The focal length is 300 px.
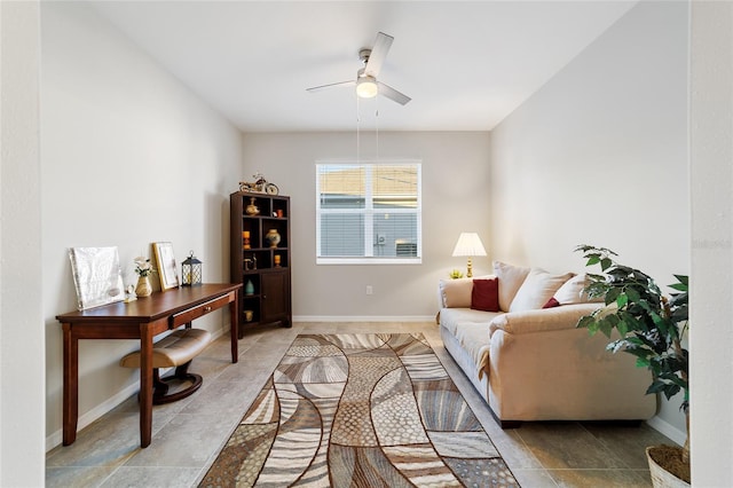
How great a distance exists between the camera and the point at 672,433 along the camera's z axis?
1737mm

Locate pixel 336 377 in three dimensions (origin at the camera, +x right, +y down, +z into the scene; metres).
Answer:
(-0.26, 1.13, 2.55)

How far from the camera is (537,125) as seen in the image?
312 cm

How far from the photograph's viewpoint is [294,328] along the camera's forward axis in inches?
158

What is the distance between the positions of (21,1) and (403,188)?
4118mm

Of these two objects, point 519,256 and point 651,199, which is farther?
point 519,256

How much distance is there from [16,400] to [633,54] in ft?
10.4

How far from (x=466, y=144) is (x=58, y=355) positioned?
181 inches

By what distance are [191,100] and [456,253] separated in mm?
3447

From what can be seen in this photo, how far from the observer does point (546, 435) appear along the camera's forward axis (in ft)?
5.84

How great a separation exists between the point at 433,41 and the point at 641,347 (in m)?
2.38

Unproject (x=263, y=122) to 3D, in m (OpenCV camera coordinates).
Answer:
(-1.34, -1.59, 3.94)

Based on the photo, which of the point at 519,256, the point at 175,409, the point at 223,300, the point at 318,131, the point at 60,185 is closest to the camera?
the point at 60,185

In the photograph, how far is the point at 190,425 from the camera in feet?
6.21

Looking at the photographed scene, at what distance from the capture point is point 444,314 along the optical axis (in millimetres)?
3057

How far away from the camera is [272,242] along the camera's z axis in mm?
4051

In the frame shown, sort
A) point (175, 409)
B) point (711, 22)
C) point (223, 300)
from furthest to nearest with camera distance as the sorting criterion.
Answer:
point (223, 300) > point (175, 409) > point (711, 22)

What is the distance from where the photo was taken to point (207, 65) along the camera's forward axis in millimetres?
2668

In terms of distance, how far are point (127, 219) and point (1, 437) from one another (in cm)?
222

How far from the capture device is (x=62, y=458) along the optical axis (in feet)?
5.28

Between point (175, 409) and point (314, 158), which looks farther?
point (314, 158)

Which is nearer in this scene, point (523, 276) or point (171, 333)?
point (171, 333)

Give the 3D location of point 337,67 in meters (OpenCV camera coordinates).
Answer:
(-0.26, -1.58, 2.70)
